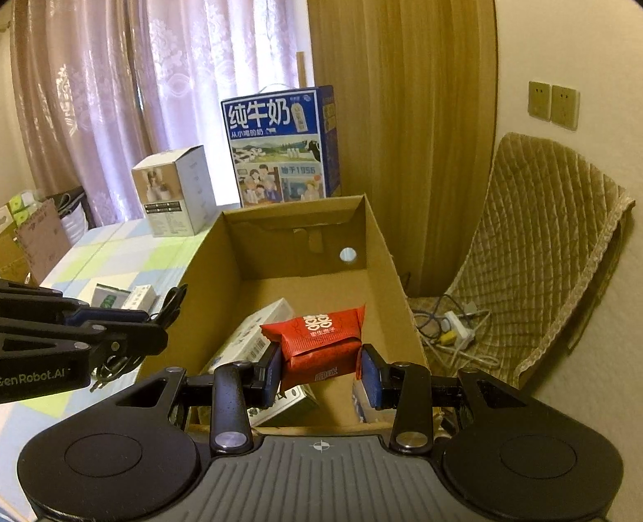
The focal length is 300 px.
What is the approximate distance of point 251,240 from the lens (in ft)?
1.487

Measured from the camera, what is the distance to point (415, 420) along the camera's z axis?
0.208 ft

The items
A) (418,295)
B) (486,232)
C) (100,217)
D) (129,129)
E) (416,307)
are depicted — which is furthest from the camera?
(100,217)

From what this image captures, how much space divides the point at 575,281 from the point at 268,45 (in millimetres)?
1456

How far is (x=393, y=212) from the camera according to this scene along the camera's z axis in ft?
2.750

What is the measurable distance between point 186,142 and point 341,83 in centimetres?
107.2

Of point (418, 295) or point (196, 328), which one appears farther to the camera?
point (418, 295)

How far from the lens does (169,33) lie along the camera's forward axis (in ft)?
3.534

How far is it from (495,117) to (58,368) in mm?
957

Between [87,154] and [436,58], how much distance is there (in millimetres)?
1728

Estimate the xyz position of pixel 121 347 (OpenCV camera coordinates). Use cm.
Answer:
(-10.5, 4.4, 13.4)

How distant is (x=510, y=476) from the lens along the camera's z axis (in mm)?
39

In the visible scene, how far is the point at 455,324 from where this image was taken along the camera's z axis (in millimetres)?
736

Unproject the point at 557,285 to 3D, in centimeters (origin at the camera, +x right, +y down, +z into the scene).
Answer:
(45.5, 3.9, 47.1)

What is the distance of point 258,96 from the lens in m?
0.543

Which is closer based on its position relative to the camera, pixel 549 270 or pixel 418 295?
pixel 549 270

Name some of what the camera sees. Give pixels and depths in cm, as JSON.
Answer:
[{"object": "red packet", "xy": [322, 338], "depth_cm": 13.5}, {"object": "padded chair", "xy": [540, 256], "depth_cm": 53.0}, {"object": "power strip", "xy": [458, 330], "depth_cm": 72.2}]

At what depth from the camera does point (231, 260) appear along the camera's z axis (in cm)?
44.7
